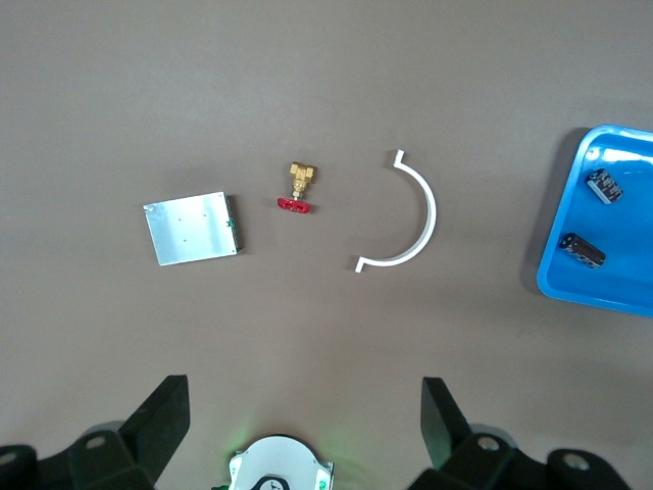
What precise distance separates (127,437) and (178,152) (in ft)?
1.895

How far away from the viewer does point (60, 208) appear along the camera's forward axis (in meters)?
0.652

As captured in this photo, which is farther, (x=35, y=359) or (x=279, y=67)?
(x=35, y=359)

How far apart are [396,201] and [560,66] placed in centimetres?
30.2

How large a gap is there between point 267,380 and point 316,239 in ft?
0.894

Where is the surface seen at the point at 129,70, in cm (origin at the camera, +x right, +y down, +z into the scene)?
(-30.6, -27.2, 59.7)

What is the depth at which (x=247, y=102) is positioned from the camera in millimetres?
599

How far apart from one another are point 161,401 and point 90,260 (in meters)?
0.648

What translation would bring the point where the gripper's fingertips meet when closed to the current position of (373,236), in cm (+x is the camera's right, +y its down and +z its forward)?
(8.1, -8.3, 47.1)

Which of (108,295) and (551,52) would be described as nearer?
(551,52)

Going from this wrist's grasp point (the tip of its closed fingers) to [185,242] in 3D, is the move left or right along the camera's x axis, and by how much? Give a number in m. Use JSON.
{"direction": "left", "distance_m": 0.215}

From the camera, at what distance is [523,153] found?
1.952 feet

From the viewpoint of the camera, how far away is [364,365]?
2.258ft

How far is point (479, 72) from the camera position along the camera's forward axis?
0.573m

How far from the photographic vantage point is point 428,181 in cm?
61.2

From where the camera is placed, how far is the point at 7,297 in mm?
693

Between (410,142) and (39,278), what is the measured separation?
0.668m

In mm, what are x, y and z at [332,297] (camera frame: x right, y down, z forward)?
(4, 81, 663)

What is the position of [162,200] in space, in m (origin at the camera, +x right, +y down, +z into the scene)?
(-0.271, -0.079, 0.640)

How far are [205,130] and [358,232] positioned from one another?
0.287 m

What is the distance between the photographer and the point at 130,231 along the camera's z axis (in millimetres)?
654

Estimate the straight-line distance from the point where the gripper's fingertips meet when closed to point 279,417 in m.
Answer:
0.613

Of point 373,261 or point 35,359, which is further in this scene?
point 35,359

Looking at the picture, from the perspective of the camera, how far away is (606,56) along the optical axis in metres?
0.560

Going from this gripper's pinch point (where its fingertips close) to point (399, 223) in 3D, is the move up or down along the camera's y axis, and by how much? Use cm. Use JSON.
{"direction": "up", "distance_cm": 10.4}
